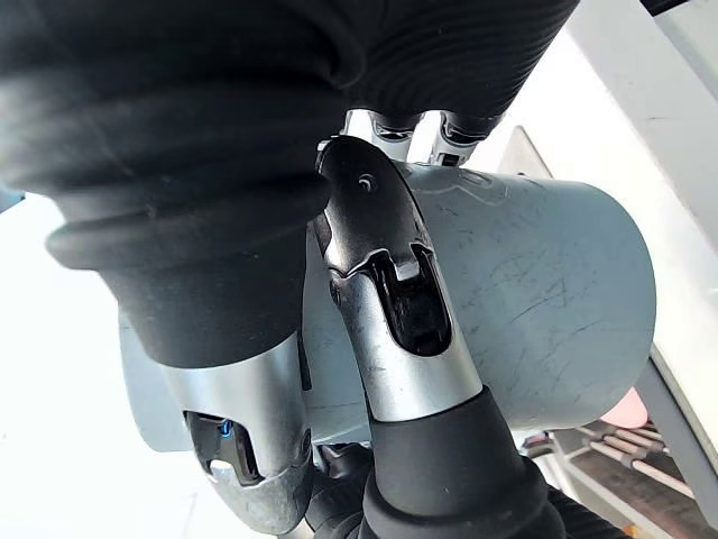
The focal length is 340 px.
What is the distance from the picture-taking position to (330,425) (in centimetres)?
8.3

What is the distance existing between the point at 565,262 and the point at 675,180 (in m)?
0.103

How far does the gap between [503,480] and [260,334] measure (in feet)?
0.167

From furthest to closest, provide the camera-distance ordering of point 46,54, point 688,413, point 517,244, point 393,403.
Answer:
point 688,413, point 517,244, point 393,403, point 46,54

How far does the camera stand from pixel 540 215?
0.317 feet

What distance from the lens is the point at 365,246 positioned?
64mm

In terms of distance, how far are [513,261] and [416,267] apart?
0.044 metres

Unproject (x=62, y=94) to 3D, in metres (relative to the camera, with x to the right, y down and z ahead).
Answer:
(-0.034, -0.022, 0.039)

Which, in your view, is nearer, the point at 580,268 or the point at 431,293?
the point at 431,293

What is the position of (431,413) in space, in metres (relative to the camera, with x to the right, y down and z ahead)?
(0.015, 0.023, 0.061)

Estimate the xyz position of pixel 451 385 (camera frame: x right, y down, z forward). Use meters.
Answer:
(0.019, 0.018, 0.061)

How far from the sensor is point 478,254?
91mm

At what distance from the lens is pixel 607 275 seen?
0.315 feet

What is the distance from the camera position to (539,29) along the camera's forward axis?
66 mm

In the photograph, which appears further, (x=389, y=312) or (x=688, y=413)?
(x=688, y=413)

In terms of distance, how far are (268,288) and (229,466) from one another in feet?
0.116

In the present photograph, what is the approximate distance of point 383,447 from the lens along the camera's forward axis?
2.53 inches

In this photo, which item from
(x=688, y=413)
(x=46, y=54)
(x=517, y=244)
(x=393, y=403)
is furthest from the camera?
(x=688, y=413)

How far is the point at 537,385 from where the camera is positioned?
0.095 meters

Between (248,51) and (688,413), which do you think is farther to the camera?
(688,413)

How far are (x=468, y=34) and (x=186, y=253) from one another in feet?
0.209

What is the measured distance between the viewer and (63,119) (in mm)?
41
